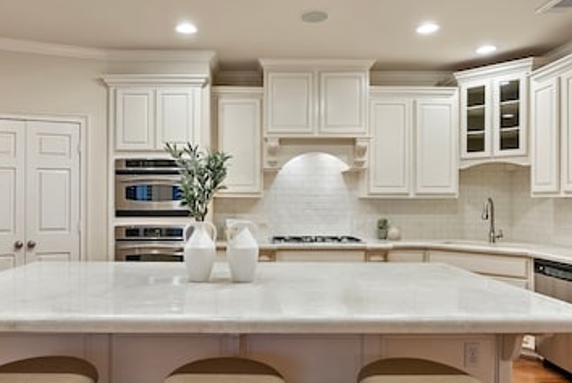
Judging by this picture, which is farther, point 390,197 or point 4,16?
point 390,197

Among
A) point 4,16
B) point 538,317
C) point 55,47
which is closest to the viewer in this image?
point 538,317

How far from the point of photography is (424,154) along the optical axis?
483 cm

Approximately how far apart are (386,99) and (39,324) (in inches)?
160

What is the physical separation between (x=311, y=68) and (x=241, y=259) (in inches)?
117

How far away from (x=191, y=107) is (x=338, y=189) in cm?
178

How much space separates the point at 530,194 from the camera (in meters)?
4.50

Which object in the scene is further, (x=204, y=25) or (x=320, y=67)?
(x=320, y=67)

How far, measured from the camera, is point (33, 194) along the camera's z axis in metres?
3.99

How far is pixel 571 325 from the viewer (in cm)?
153

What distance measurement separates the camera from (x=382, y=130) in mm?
4787

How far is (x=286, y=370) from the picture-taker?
2040mm

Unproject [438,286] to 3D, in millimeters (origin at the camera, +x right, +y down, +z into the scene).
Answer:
(655, 417, 2061)

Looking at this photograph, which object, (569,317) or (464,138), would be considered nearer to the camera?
(569,317)

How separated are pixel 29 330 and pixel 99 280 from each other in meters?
0.66

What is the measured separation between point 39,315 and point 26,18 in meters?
2.95

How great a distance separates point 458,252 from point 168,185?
8.89 ft

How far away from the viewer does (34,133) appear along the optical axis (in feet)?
13.2

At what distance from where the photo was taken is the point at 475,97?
4798mm

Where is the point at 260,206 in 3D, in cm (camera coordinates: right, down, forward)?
(-28, 16, 491)

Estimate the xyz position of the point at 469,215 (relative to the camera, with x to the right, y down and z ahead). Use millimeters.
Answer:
(1922, 267, 5087)

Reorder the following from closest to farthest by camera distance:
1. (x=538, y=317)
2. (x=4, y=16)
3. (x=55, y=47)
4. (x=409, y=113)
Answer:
1. (x=538, y=317)
2. (x=4, y=16)
3. (x=55, y=47)
4. (x=409, y=113)

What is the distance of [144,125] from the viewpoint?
422cm
